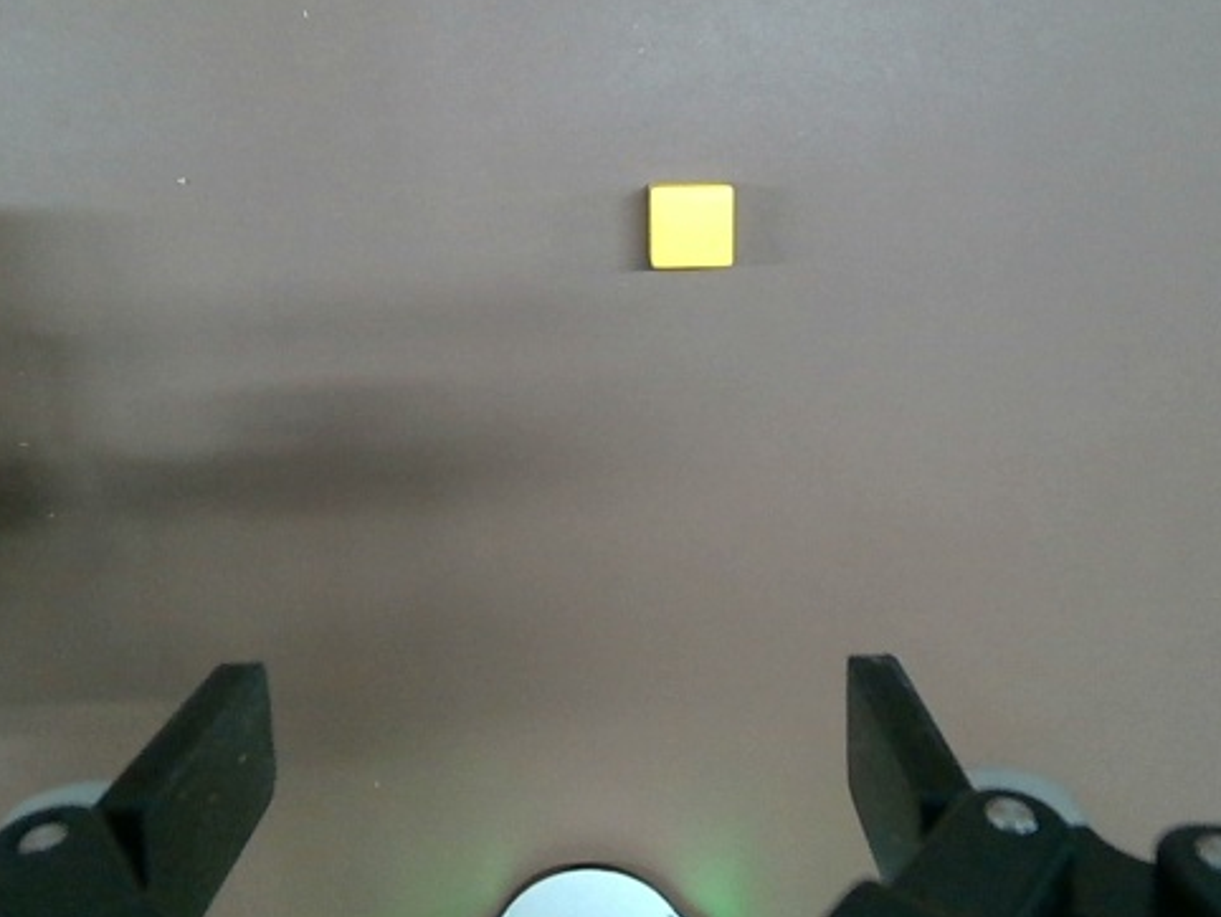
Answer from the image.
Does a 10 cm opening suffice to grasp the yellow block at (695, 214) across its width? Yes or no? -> yes
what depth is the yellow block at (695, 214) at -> 63 cm
